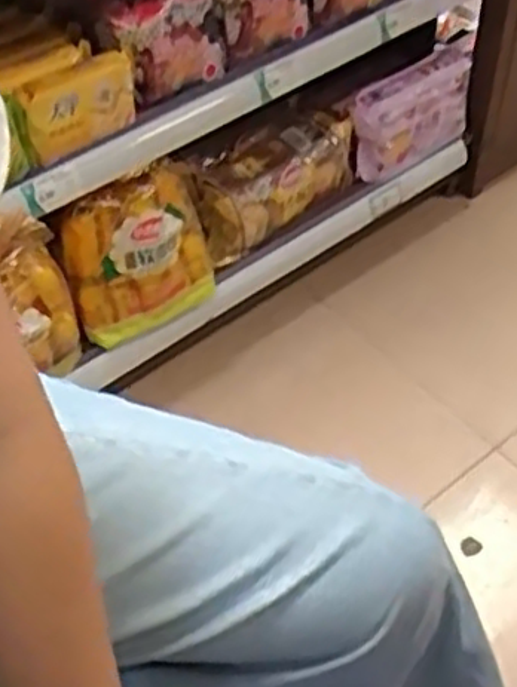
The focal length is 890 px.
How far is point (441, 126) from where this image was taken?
4.338 feet

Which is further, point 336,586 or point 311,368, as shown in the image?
point 311,368

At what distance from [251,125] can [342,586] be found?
2.871 feet

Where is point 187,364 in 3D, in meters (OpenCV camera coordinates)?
(-0.100, 0.029, 1.276)

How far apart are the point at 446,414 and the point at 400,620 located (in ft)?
2.364

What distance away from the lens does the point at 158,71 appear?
992 millimetres

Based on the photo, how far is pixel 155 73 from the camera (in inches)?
39.08

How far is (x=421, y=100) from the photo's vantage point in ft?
4.219

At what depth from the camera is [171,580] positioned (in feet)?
1.699

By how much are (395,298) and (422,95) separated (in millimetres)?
666

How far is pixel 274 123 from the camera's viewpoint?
49.88 inches

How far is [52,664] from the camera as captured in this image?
1.336 ft

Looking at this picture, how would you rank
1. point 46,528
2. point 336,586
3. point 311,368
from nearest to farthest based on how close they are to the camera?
point 46,528 → point 336,586 → point 311,368

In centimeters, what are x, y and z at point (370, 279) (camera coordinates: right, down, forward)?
(24.0, -13.8, 190.1)

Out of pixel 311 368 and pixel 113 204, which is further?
pixel 311 368

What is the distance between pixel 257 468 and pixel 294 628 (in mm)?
94

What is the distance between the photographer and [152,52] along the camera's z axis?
983mm

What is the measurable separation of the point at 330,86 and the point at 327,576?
94.7 centimetres

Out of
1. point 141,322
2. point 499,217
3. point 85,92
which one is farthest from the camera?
point 499,217

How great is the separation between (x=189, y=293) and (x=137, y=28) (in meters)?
0.338

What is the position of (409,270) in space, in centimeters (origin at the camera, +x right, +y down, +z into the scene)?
(31.7, -15.4, 186.5)

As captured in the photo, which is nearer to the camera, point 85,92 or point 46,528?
point 46,528

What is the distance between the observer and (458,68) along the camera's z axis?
1.298 meters
